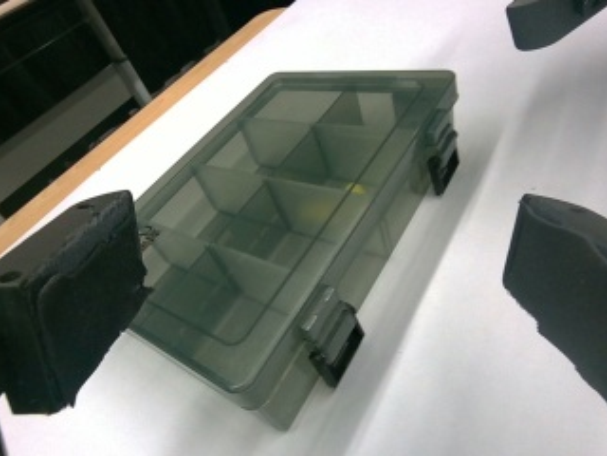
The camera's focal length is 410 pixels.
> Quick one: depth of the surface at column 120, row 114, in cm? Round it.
204 centimetres
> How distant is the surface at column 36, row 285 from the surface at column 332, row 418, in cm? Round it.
13 centimetres
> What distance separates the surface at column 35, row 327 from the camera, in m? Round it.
0.06 metres
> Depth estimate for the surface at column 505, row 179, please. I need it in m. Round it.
0.22 metres
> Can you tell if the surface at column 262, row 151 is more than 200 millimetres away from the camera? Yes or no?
Yes
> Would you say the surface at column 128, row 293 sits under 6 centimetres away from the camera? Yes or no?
No
